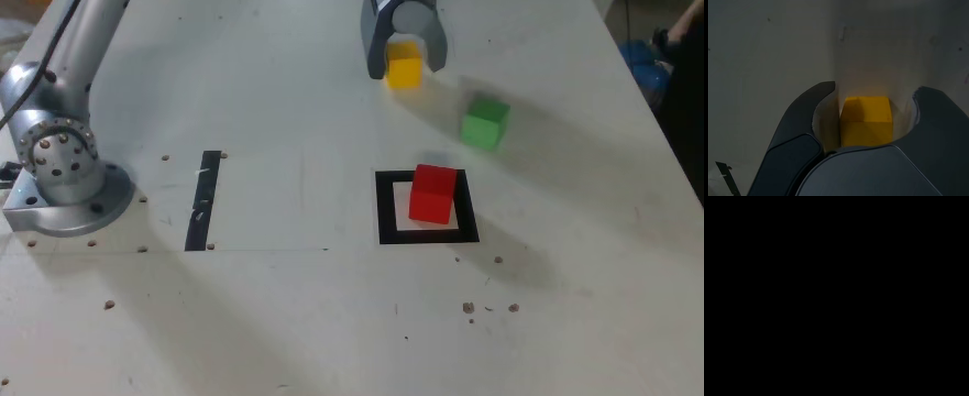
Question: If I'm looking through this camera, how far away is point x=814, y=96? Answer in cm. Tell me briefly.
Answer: About 9.6 centimetres from the camera.

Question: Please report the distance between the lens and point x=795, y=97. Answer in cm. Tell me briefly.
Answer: Point x=795, y=97 sits about 16.9 centimetres away.

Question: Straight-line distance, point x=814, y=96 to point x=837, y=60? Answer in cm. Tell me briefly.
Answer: I get 5.7 centimetres.

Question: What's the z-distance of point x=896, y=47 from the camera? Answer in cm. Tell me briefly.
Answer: Point x=896, y=47 sits about 12.7 centimetres away.

